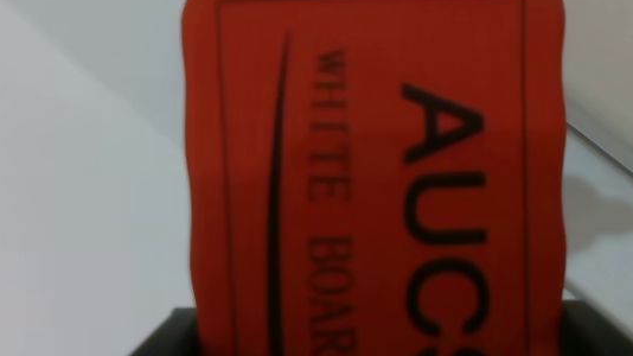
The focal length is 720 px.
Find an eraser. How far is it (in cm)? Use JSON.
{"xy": [375, 204], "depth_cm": 9.8}
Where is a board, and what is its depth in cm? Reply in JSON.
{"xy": [51, 170], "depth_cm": 26.5}
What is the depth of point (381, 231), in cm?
9.9
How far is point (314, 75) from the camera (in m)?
0.097
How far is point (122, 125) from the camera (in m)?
0.266
